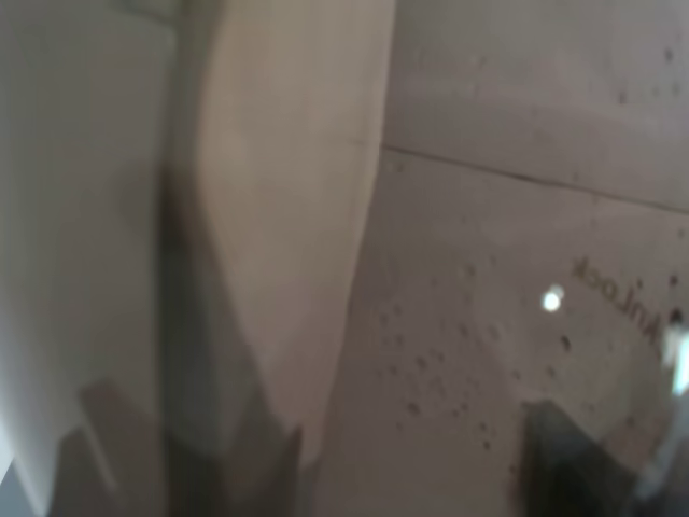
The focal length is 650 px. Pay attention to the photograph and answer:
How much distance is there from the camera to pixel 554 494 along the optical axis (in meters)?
0.10

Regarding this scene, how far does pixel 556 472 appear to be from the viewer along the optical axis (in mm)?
98

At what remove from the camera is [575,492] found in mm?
92

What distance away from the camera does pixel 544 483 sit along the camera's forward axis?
4.10 inches
